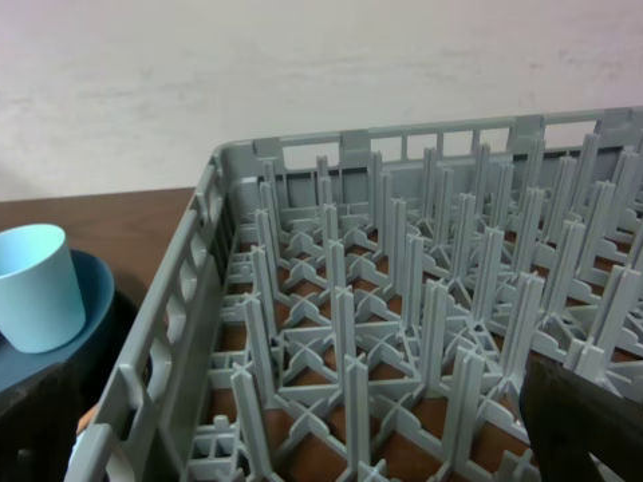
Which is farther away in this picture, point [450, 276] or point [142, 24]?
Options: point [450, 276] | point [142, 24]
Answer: point [142, 24]
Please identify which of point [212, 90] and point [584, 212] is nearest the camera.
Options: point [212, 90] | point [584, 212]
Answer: point [584, 212]
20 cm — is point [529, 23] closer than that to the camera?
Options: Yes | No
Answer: No
